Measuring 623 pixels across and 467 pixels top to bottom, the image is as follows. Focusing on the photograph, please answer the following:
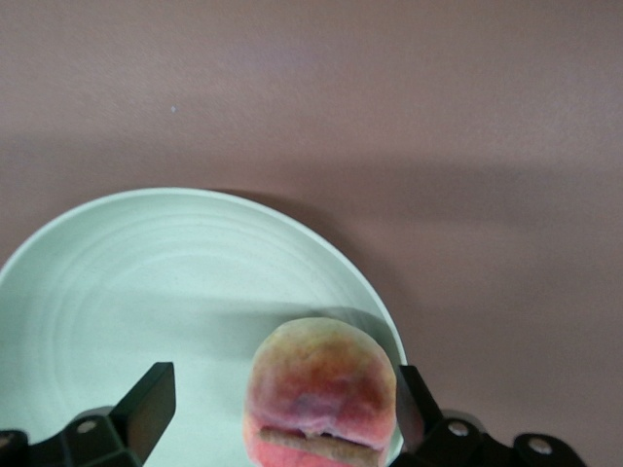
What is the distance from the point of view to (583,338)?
0.692 ft

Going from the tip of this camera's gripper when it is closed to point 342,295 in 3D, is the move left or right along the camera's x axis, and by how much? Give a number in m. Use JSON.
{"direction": "right", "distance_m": 0.025}

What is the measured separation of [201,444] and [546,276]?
0.740 feet

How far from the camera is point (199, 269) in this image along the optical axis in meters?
0.203

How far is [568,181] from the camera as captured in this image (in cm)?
19.1

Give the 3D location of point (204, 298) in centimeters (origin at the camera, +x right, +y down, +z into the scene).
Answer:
(-6.0, 3.5, 20.7)

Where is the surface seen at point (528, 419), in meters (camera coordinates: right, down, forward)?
(0.129, 0.112, 0.225)

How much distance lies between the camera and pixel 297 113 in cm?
18.7

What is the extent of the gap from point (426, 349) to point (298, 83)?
161 mm

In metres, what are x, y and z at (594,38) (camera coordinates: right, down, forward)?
(0.131, -0.092, 0.175)

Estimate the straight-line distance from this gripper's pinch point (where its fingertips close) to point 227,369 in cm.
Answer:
7.0

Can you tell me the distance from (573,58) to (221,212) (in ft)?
0.605

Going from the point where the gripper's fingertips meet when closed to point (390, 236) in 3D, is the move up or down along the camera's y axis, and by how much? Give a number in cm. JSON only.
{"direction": "up", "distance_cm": 5.9}

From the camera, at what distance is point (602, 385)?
0.218m

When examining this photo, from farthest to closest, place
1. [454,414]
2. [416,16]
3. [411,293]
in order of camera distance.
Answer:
[411,293] > [416,16] > [454,414]

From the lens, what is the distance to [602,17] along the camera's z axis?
0.173m

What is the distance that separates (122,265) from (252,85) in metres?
0.117

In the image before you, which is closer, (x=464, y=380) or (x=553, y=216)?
(x=553, y=216)

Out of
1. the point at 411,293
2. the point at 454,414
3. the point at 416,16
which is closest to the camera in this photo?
the point at 454,414

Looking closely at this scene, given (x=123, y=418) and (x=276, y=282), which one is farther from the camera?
(x=276, y=282)

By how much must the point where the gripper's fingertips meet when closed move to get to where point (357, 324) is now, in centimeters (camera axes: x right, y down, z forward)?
(3.4, -1.3, 3.4)

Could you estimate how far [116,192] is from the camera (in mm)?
199

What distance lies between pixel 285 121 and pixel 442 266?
112mm

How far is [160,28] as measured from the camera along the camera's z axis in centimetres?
18.0

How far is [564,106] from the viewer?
182 mm

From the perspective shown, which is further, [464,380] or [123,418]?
[464,380]
